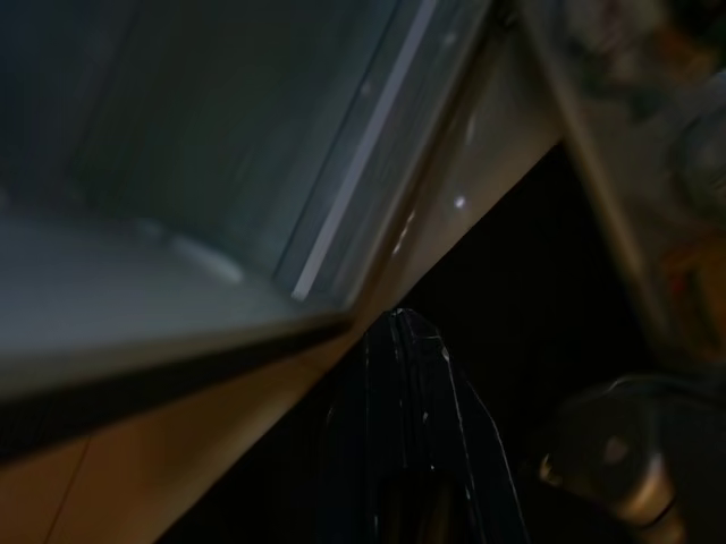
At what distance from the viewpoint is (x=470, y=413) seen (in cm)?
7.2

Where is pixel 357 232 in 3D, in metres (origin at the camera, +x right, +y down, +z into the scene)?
(-0.013, -0.044, 0.527)

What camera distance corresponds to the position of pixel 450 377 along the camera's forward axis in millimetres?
77

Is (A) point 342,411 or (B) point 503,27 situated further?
(B) point 503,27

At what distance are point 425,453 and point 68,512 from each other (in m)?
0.884

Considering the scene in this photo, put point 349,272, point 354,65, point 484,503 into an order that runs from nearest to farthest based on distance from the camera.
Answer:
point 484,503 → point 354,65 → point 349,272

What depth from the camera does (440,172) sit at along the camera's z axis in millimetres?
637

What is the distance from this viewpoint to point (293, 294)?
0.372 m

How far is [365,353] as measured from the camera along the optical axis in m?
0.089

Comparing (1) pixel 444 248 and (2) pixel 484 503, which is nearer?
(2) pixel 484 503

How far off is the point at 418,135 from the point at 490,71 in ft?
0.577

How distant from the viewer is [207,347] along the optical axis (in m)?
0.186

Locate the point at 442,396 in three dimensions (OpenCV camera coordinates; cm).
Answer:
(1.2, 2.0, 7.4)

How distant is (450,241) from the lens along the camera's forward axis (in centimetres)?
62.5

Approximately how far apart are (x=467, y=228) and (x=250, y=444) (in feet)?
1.422

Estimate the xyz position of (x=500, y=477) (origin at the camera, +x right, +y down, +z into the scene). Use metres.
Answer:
(0.019, 0.029, 0.065)

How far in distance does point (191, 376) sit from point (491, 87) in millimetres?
592

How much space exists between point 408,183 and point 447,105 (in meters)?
0.117

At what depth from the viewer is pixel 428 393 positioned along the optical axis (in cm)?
7.5

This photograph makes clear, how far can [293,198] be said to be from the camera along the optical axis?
387 mm

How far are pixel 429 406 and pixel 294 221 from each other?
1.064 feet

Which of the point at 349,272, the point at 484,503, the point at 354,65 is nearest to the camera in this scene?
the point at 484,503
